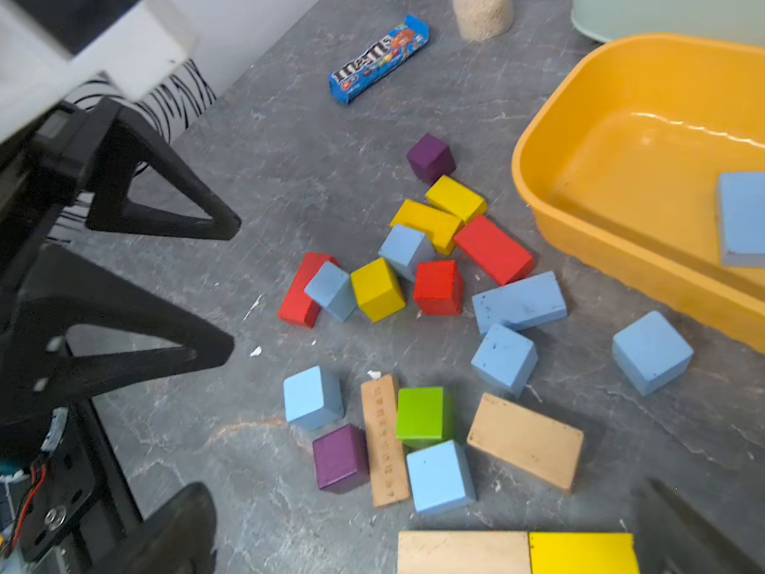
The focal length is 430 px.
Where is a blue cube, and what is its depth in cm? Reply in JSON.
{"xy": [438, 475], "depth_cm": 24.6}
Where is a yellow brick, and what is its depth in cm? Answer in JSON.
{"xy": [584, 569], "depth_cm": 21.6}
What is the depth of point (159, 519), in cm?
7.9
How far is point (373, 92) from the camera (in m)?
0.498
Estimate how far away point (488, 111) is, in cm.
42.2
